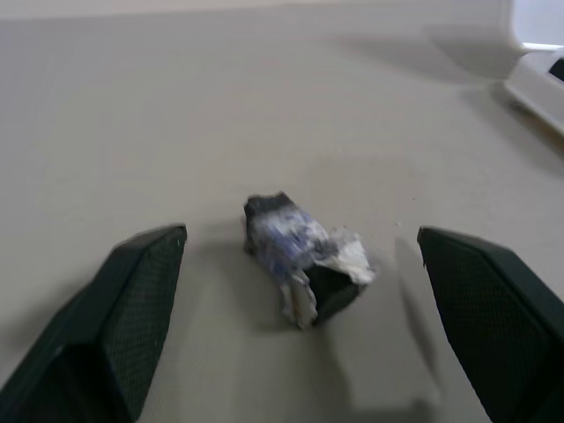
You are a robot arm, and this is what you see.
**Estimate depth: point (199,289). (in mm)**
The depth is 101 millimeters.

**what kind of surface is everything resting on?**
it's a plain, smooth, light greyish surface.

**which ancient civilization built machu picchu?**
the inca

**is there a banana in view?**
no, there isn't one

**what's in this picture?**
a small crumpled silver, blue and black object sits on a pale surface between two dark gripper fingers, with part of something white at the upper right.

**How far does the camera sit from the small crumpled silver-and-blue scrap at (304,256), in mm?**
Close to 87 millimeters.

